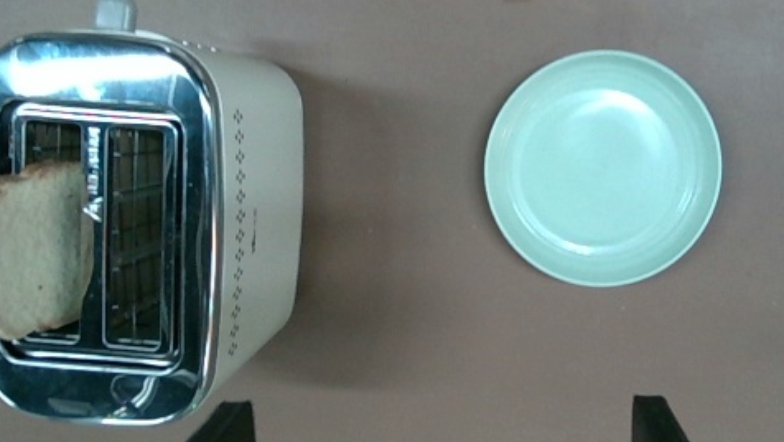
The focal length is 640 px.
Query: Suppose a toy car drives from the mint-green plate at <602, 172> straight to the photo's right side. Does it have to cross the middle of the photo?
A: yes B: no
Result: B
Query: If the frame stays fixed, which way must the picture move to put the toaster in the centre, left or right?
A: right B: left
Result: A
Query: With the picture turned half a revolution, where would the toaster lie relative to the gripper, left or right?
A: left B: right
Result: B
